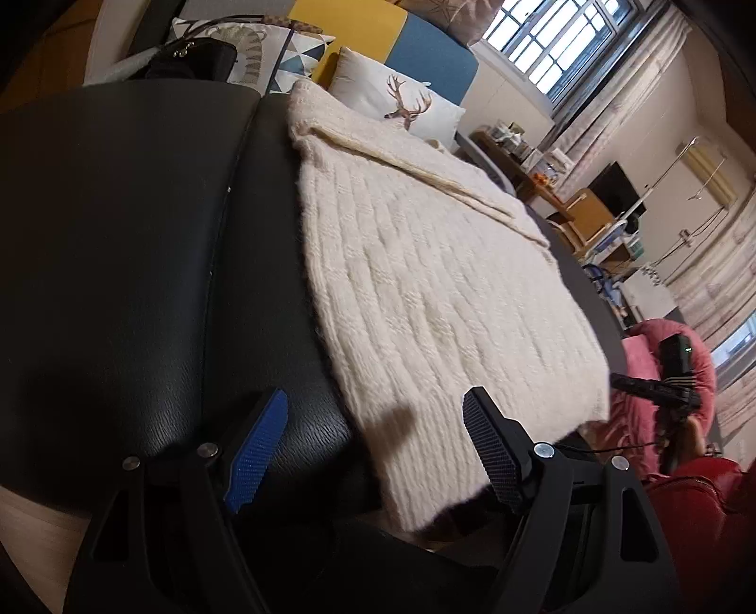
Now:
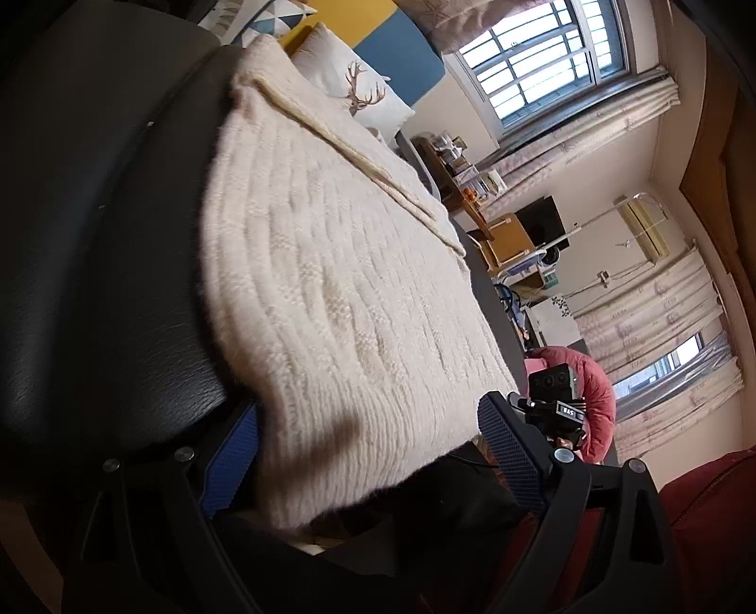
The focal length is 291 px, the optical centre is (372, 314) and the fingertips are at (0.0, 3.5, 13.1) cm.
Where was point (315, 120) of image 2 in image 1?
[379, 151]
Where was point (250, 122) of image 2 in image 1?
[322, 170]
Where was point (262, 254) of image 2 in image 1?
[368, 292]
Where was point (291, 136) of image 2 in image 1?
[363, 173]
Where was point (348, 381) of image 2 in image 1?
[450, 396]
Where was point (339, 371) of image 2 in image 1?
[442, 389]
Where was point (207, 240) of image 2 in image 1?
[318, 289]
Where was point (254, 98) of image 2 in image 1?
[318, 147]
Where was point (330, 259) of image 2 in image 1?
[426, 284]
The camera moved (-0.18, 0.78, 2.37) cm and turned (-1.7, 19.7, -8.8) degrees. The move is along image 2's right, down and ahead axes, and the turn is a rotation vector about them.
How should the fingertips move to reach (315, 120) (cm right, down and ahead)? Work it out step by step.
Match in image 1: (379, 151)
Lens distortion: too large to triangulate
Estimated depth ~ 24.6 cm
Right of the camera ~ -5.9 cm
Down from the camera ~ -20.0 cm
Offset = (right, down, depth) - fingertips = (-5.9, -20.0, 24.6) - (0.0, 3.5, 13.1) = (-5.9, -23.5, 11.5) cm
Would the fingertips close on that exact spot? no
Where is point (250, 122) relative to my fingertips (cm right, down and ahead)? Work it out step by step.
Match in image 1: (322, 170)
Lens distortion: too large to triangulate
Estimated depth ~ 16.9 cm
Right of the camera ~ -9.2 cm
Down from the camera ~ -14.5 cm
Offset = (right, down, depth) - fingertips = (-9.2, -14.5, 16.9) - (0.0, 3.5, 13.1) = (-9.2, -18.0, 3.8) cm
Would the fingertips close on that exact spot? no
